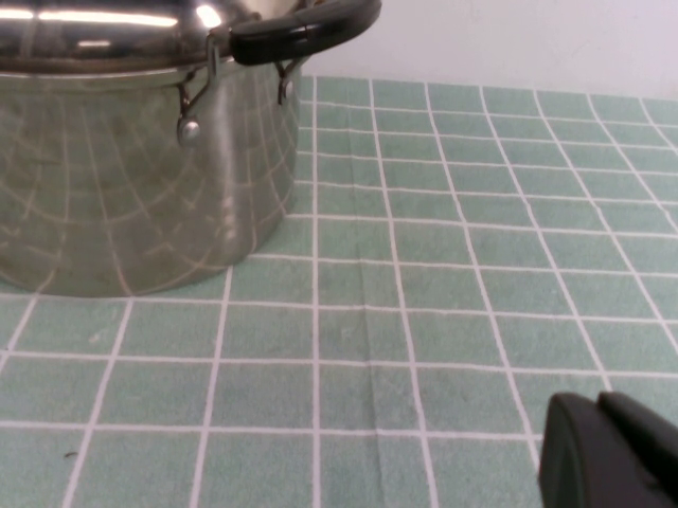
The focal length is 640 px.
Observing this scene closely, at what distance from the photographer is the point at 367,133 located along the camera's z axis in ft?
1.727

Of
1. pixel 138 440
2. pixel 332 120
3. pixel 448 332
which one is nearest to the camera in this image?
pixel 138 440

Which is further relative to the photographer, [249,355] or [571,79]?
[571,79]

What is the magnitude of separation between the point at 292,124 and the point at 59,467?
224 millimetres

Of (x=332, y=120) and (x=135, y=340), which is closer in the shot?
(x=135, y=340)

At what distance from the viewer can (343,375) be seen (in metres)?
0.330

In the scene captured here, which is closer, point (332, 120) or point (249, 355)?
point (249, 355)

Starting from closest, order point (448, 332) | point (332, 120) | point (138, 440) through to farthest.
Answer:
1. point (138, 440)
2. point (448, 332)
3. point (332, 120)

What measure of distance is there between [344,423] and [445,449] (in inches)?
1.92

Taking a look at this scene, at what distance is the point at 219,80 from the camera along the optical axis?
11.55 inches

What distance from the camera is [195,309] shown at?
0.354m

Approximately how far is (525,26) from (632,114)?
132 millimetres

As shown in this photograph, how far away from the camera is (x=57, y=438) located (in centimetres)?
28.5

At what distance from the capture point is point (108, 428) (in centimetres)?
29.2

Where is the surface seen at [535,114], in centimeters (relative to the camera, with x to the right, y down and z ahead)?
(18.0, -13.9, 58.7)

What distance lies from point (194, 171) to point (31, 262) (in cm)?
9.8

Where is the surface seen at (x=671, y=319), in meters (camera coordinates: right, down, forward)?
(0.203, 0.031, 0.394)

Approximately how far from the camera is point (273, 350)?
0.338m

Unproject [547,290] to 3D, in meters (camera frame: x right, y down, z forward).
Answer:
(0.131, 0.014, 0.402)

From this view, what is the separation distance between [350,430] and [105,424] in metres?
0.112

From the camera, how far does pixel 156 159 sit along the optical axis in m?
0.306

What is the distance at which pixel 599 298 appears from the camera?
1.316 feet

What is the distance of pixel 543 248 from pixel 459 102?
209 mm
